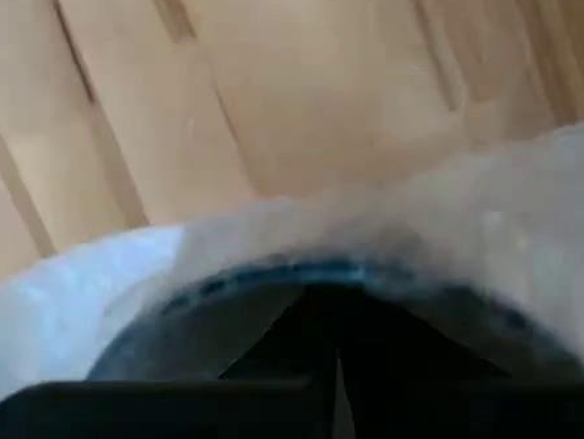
How far is the point at (555, 174) away from the point at (307, 121)? (in m) A rough figure will do. Approx. 0.08 metres
What's the range from the camera to the point at (469, 239)? (in m) A rough figure will do. Approx. 0.13 metres
What distance is the point at (307, 121) from the camera at? (in m) A rough figure will do. Approx. 0.13 metres
How much is the distance from the point at (221, 230) to the point at (219, 61)? (in m) A rough figure will do. Approx. 0.05 metres
